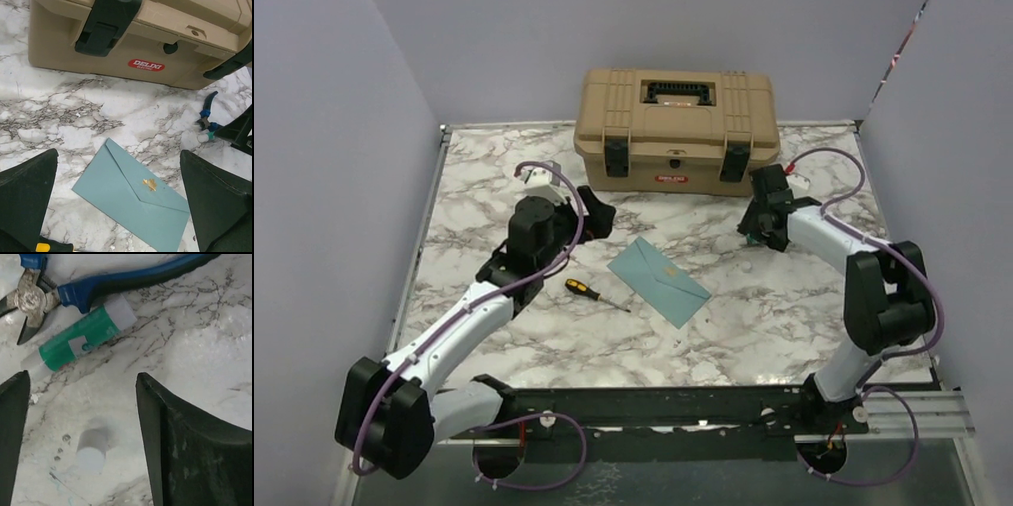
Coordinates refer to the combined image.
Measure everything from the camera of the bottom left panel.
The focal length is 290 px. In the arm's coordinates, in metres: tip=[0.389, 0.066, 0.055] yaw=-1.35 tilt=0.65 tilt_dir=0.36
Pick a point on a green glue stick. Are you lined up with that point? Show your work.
Green glue stick: at (81, 339)
Where the gripper would land, going straight down: (91, 359)
Offset right in the picture ≈ -0.003 m
Offset up in the picture ≈ 0.017 m
Picture right, in the arm's axes = (cos(yaw), sin(yaw)) = (cos(-1.35), sin(-1.35)) = (0.219, -0.976)
Picture up, in the arm's axes = (-sin(yaw), cos(yaw)) = (0.976, 0.219)
Move = offset right × picture right + offset up × picture up = -0.003 × (0.219, -0.976) + 0.017 × (0.976, 0.219) = (0.016, 0.007) m
Target = tip + move = (0.389, 0.066) + (0.016, 0.007) = (0.405, 0.073) m
Distance to move = √(0.016² + 0.007²) = 0.017 m
Lined up (within 0.02 m)? 0.017 < 0.02, so yes
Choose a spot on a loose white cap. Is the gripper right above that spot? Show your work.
Loose white cap: at (93, 447)
Where the gripper would land, going straight down: (91, 359)
Offset right in the picture ≈ 0.002 m
Offset up in the picture ≈ -0.055 m
Picture right, in the arm's axes = (cos(yaw), sin(yaw)) = (cos(-1.35), sin(-1.35)) = (0.219, -0.976)
Picture up, in the arm's axes = (-sin(yaw), cos(yaw)) = (0.976, 0.219)
Move = offset right × picture right + offset up × picture up = 0.002 × (0.219, -0.976) + (-0.055) × (0.976, 0.219) = (-0.053, -0.014) m
Target = tip + move = (0.389, 0.066) + (-0.053, -0.014) = (0.336, 0.052) m
Distance to move = √((-0.053)² + (-0.014)²) = 0.055 m
Lined up (within 0.02 m)? 0.055 ≥ 0.02, so no
